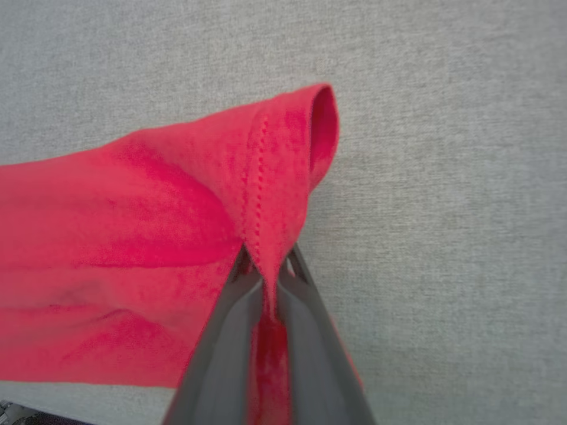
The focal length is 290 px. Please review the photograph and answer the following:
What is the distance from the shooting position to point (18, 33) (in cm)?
18.5

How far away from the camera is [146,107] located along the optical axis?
15.8 centimetres

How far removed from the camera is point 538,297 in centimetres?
12.4

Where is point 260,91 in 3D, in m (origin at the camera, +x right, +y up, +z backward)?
(-0.012, 0.063, -0.148)

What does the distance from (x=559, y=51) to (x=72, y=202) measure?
24.5 cm

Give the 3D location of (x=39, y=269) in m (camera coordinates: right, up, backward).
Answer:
(-0.139, -0.033, -0.151)

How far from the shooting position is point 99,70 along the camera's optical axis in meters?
0.167

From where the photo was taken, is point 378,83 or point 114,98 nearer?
point 378,83

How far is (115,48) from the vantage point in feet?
0.548

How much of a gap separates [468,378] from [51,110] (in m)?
0.268

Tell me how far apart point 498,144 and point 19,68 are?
0.950 feet

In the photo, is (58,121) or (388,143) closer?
(388,143)

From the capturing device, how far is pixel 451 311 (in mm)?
128

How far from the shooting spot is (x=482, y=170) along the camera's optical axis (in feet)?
0.425

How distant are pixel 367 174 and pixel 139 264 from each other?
0.121 meters

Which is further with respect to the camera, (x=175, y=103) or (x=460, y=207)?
(x=175, y=103)

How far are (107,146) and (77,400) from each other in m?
0.153

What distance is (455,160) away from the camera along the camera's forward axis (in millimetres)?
132

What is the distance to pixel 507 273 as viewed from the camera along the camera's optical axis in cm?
12.6

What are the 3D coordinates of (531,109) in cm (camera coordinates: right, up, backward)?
(10.6, 4.4, -12.9)

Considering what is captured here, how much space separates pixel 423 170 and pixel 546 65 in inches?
2.76
